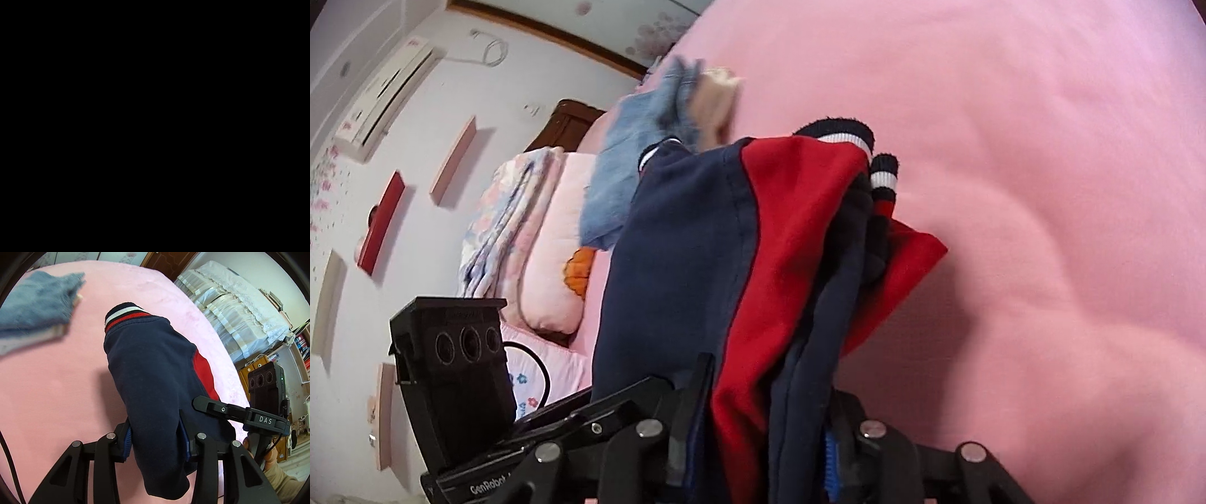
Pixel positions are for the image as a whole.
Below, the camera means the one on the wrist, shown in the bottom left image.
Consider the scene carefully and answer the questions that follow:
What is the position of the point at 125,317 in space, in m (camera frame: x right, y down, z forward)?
(-0.035, -0.082, 0.127)

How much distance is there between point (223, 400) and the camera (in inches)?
15.71

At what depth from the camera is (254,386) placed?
0.540 feet

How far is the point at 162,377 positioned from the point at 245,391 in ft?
3.990

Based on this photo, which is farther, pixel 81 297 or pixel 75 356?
pixel 81 297

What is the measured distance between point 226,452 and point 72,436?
0.757 ft

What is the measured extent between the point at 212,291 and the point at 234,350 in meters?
0.751

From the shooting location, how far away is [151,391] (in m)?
0.103

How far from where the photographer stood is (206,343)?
499 millimetres

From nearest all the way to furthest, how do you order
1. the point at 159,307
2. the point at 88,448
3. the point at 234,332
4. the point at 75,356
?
the point at 88,448, the point at 75,356, the point at 159,307, the point at 234,332

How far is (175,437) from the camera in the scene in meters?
0.088

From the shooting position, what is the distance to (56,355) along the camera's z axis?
0.204 meters

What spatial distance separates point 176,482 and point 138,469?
15.2 cm

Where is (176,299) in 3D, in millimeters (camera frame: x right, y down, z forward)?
(142, -542, 617)

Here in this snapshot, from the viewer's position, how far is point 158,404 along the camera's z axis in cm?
9.9

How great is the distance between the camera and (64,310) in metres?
0.172

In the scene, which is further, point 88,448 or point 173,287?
point 173,287

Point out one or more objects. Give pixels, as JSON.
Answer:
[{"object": "folded blue denim garment", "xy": [37, 303]}, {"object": "pink bed", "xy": [48, 377]}]
